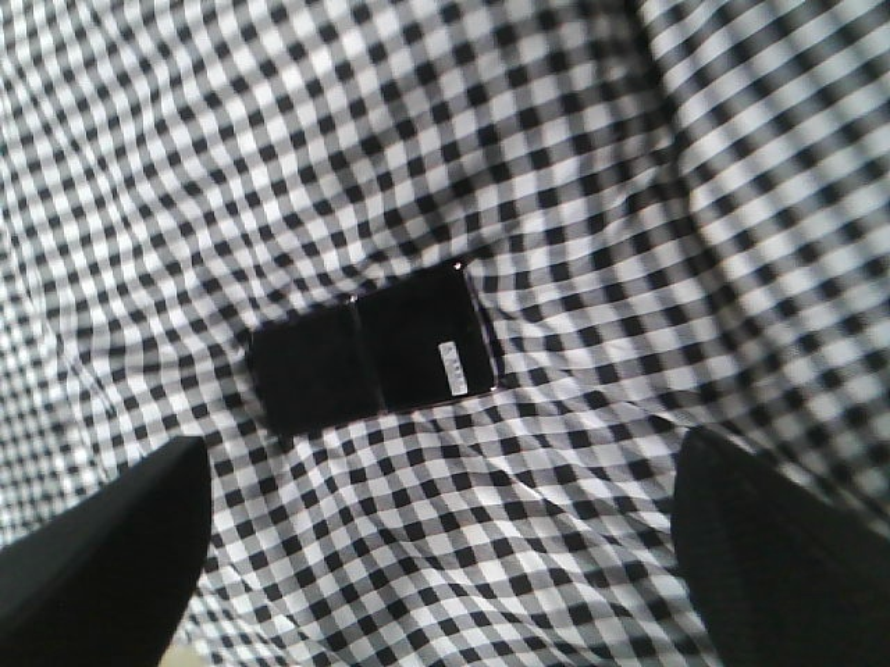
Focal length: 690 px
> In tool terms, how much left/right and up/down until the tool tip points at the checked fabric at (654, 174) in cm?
right: 10.0 centimetres; up: 1.3 centimetres
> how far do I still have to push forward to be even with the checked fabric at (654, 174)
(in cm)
approximately 23.2 centimetres
